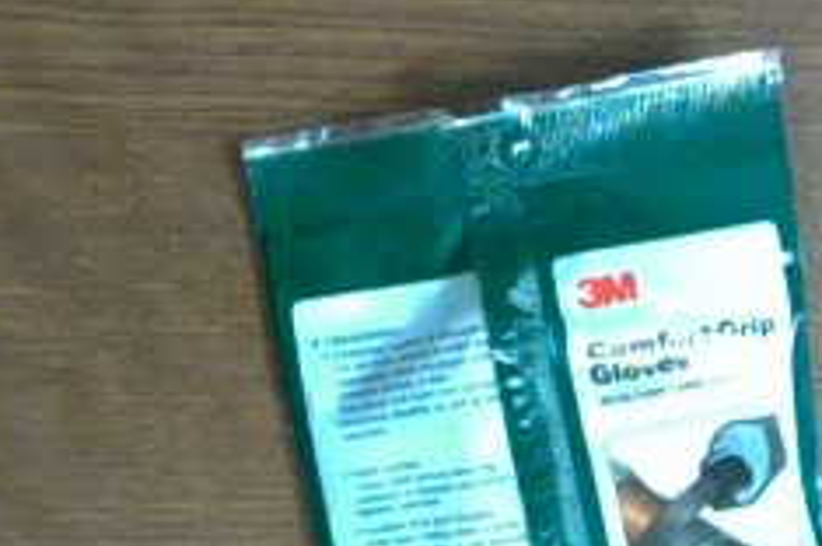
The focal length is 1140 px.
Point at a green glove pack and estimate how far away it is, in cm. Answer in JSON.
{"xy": [540, 295], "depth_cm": 29.9}
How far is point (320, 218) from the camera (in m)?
0.306
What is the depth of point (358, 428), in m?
0.300
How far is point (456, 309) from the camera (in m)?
0.300
